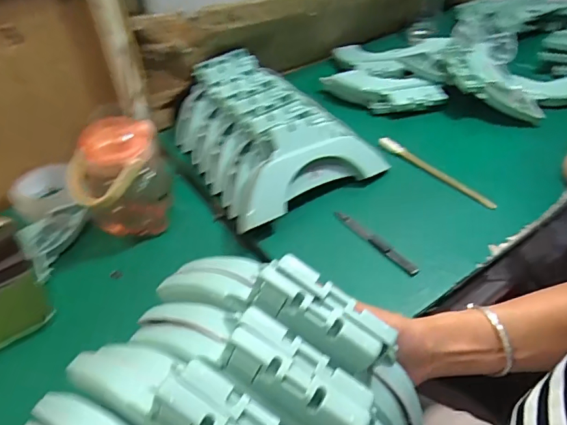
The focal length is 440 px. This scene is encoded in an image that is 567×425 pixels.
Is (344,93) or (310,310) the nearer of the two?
(310,310)

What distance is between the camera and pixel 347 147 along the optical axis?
643 mm

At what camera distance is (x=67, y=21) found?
55.6 cm

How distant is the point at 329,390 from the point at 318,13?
69.1 cm

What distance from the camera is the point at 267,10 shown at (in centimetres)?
68.3

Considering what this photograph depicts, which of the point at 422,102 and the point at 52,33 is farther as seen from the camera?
the point at 422,102

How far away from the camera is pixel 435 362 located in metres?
0.365

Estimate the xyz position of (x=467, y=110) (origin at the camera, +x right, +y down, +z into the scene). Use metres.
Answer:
(0.318, -0.176, 0.766)

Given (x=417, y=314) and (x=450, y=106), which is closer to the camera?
(x=417, y=314)

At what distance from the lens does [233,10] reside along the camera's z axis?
26.43 inches

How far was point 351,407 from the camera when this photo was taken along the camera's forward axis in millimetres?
265

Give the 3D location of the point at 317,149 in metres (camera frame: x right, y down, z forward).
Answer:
(0.047, -0.088, 0.611)

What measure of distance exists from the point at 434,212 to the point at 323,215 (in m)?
0.209

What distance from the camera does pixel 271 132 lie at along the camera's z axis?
0.602m

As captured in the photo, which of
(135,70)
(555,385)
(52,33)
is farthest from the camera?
(135,70)

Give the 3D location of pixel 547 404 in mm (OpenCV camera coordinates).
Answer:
(163, 119, 273)

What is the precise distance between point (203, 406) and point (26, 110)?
0.553 m

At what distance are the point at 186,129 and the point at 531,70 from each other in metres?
0.686

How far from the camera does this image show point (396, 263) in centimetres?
54.4

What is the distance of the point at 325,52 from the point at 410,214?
0.444 metres

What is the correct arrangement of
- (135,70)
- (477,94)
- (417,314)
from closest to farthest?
(417,314) < (135,70) < (477,94)

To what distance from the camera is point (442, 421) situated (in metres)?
0.641

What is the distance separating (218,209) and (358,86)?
35.1 cm
